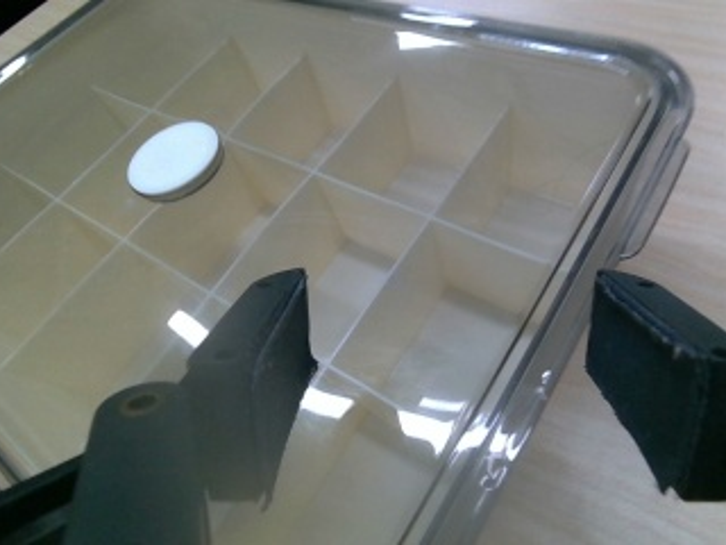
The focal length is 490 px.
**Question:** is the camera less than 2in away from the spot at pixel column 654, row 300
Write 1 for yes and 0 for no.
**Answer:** 0

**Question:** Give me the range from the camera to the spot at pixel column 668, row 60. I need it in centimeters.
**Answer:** 14.6cm

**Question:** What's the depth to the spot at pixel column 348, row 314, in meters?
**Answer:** 0.219m

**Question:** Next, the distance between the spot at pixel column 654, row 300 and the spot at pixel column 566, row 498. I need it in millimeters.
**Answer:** 110mm

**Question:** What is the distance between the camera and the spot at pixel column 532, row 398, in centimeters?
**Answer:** 10.9cm

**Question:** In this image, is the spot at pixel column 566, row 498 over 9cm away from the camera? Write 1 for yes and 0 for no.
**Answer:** 1

